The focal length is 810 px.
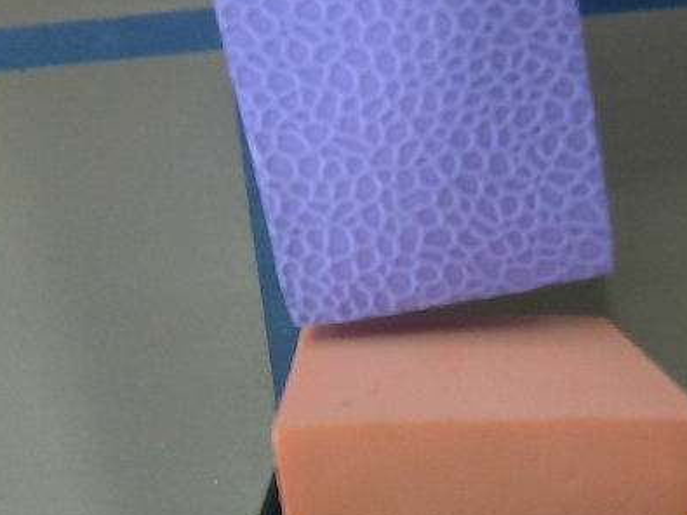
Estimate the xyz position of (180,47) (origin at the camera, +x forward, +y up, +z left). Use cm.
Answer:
(20.2, 5.0, 3.9)

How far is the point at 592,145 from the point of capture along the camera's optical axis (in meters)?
0.134

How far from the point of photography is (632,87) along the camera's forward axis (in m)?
0.192

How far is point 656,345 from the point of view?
204 millimetres

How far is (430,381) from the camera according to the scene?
0.130 m

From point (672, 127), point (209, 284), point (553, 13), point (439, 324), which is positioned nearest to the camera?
point (553, 13)

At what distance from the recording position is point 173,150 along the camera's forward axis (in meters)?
0.208

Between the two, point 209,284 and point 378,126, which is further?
point 209,284

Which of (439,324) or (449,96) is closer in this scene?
(449,96)

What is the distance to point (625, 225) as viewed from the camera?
199 mm

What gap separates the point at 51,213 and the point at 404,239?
0.370ft

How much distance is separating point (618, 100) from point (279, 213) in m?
0.097

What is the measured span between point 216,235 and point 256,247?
0.011 m

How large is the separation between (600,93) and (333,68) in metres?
0.086

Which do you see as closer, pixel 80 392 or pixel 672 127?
pixel 672 127

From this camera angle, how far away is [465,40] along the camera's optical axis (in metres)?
0.133

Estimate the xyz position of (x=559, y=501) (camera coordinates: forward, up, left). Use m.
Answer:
(0.114, -0.035, -0.031)

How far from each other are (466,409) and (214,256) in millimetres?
110

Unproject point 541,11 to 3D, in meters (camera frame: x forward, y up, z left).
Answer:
(0.130, 0.040, -0.032)

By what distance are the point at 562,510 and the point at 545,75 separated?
6.9cm

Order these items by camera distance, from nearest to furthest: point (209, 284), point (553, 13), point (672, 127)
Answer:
point (553, 13) → point (672, 127) → point (209, 284)

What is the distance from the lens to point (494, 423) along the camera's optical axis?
0.372 feet

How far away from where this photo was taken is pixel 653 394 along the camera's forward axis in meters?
0.120
